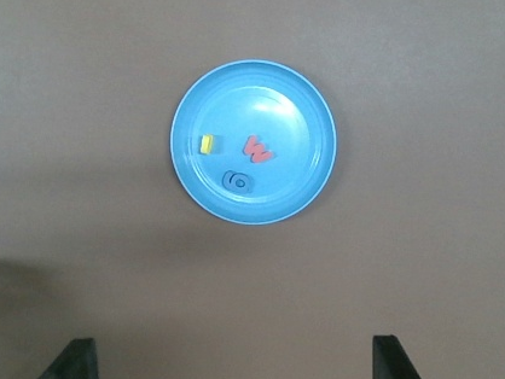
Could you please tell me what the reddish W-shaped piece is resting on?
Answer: The reddish W-shaped piece is resting on a blue plate.
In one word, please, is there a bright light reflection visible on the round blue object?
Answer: Yes
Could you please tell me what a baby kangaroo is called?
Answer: A joey
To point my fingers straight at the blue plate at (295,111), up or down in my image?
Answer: up
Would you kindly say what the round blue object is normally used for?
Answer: It is normally used for serving or holding food.
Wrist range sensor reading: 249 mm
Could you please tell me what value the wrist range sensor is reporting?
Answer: 249 mm
